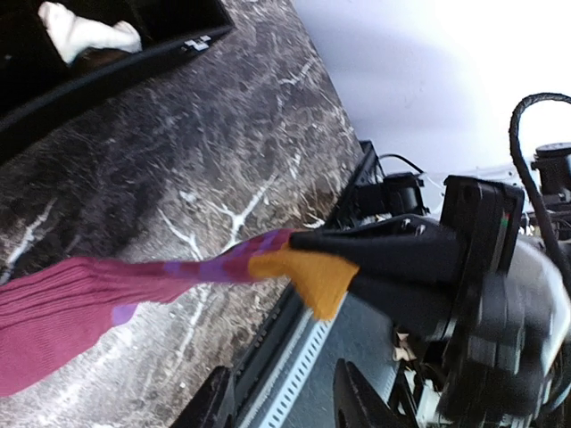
Q1. How far is it from point column 20, row 314 over to point column 266, row 188? (in m)
A1. Around 0.305m.

Q2. Is it point column 266, row 188 or point column 424, row 204 that's closer to the camera?
A2. Point column 266, row 188.

Q3. Work out how far point column 309, row 291 is from the camera's viewpoint. (in m)
A3. Around 0.113m.

Q4. How far from point column 418, row 196 is point column 94, row 52? (in m)
A4. Around 0.480m.

Q5. What's the camera depth reading for point column 20, row 314? (in m)
A5. Around 0.149m.

Q6. Depth reading at point column 479, row 196? (in m)
A6. Around 0.105m.

